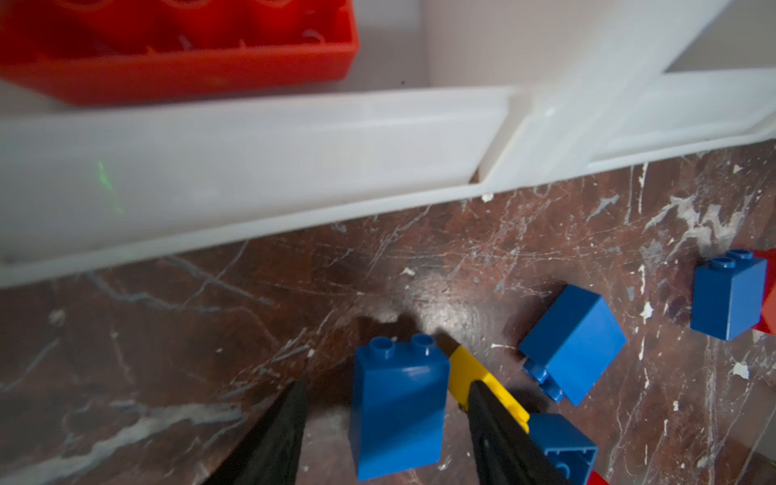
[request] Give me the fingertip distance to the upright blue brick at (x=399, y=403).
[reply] approximately 0.2 in
